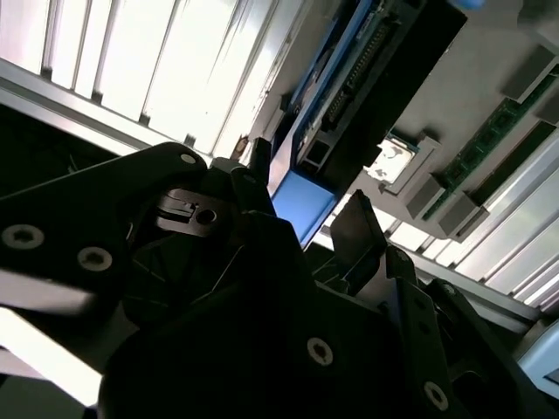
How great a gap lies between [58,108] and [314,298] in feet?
0.96

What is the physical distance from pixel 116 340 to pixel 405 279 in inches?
3.42

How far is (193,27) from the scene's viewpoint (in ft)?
0.80

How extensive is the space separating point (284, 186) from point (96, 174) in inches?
2.52

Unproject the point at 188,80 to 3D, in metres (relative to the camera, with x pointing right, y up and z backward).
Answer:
(-0.069, 0.097, -0.263)

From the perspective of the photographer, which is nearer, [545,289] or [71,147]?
[545,289]

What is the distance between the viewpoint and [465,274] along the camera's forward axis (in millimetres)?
349

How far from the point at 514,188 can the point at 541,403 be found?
0.26 m

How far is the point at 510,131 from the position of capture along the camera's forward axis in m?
0.24

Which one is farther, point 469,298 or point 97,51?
point 469,298

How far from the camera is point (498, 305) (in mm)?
373

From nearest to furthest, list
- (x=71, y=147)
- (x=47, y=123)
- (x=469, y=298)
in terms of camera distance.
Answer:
1. (x=47, y=123)
2. (x=469, y=298)
3. (x=71, y=147)

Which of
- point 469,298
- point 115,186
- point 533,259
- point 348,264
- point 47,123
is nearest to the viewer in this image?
point 115,186

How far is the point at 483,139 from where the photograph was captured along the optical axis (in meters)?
0.26

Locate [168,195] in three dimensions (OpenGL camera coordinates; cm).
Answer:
(-3.1, 0.3, -9.7)

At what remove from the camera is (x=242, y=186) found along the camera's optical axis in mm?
110

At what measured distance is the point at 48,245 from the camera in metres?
0.06

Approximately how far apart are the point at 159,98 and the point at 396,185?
0.662ft

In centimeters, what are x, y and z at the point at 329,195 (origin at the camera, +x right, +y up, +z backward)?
(1.9, 0.5, -12.8)

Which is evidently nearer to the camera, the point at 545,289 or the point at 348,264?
the point at 348,264

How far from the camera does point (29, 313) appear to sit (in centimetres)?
6.2

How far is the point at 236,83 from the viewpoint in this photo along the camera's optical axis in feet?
0.86

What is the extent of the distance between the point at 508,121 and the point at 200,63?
0.741 feet
